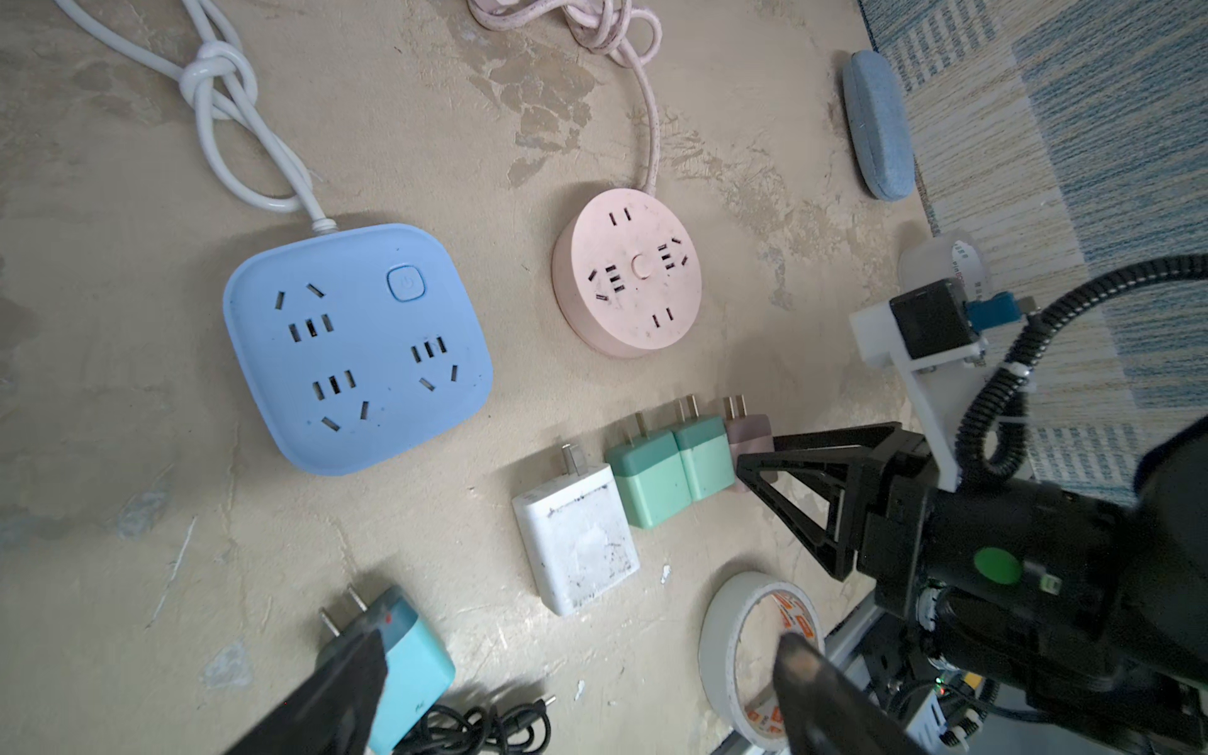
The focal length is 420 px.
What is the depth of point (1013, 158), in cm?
48.7
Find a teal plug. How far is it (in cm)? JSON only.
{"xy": [702, 441], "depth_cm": 27.3}
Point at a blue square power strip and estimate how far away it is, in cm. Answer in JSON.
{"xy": [354, 328], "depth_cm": 18.9}
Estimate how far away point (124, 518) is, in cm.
16.9
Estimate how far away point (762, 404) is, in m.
0.340
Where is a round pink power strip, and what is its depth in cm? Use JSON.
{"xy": [626, 265], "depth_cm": 26.5}
